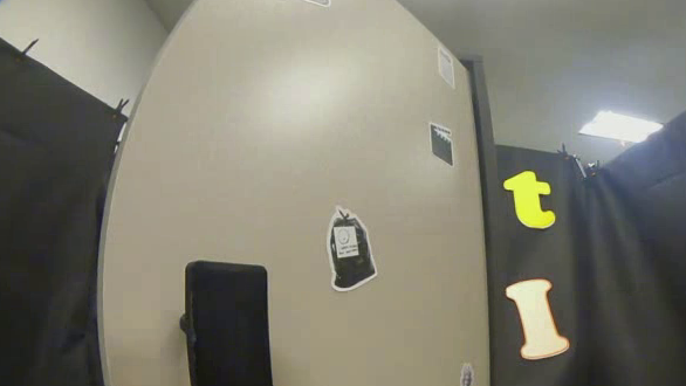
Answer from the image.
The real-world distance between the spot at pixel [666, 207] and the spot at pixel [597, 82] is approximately 2.16m.
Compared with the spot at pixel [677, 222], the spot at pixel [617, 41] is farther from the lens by 1.17m.
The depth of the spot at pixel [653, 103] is 2.31m.
